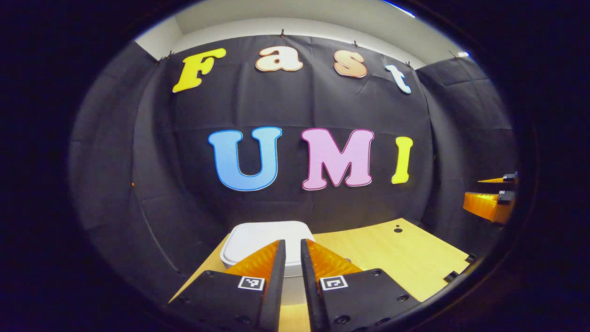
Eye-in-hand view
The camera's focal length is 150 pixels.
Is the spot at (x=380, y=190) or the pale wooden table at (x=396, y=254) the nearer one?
the pale wooden table at (x=396, y=254)
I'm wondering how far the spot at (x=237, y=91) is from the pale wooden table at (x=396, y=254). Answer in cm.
114.1 cm
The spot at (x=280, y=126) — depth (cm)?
62.3 cm
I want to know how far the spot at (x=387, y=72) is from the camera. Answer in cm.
63.9 cm
